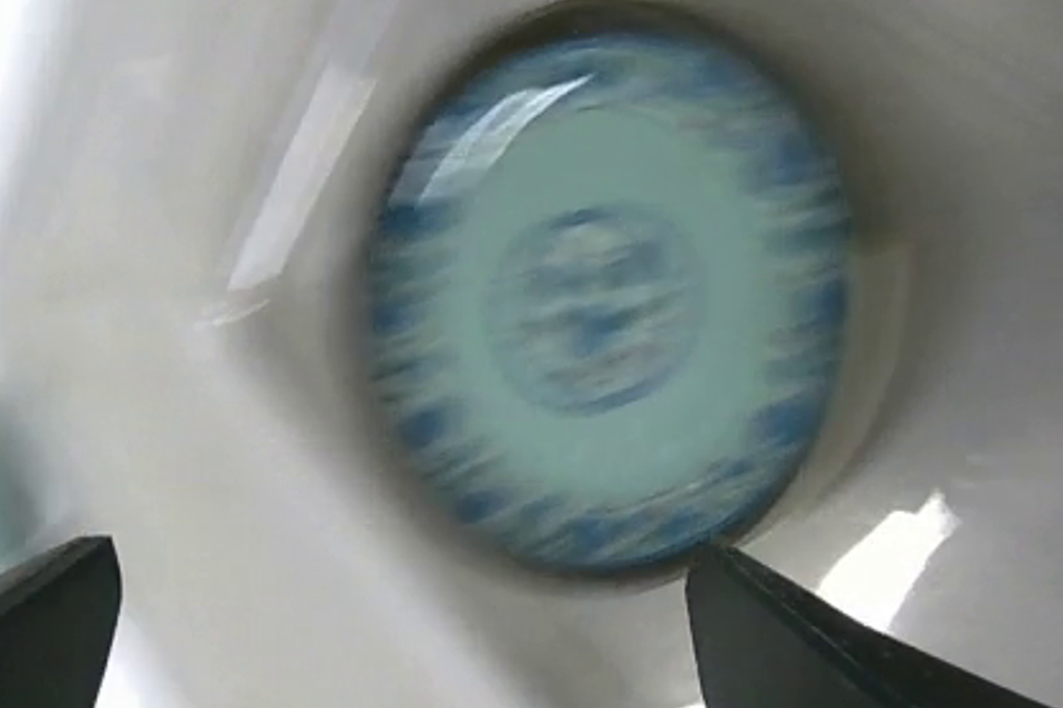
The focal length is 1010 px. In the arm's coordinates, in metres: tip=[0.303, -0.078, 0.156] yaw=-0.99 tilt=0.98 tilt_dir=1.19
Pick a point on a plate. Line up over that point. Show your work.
Plate: pixel (609, 261)
Where the gripper would land: (742, 468)
Gap right in the picture: about -0.037 m
Gap up in the picture: about 0.049 m
Picture right, in the arm's axes = (cos(yaw), sin(yaw)) = (cos(-0.99), sin(-0.99)) = (0.549, -0.836)
Picture up, in the arm's axes = (-sin(yaw), cos(yaw)) = (0.836, 0.549)
Move = gap right * picture right + gap up * picture up = -0.037 * (0.549, -0.836) + 0.049 * (0.836, 0.549) = (0.021, 0.058) m
Target = tip + move = (0.303, -0.078) + (0.021, 0.058) = (0.324, -0.020) m
Length of the move = sqrt(0.021^2 + 0.058^2) = 0.062 m
Already lined up (within 0.02 m)? 0.062 >= 0.02, so no
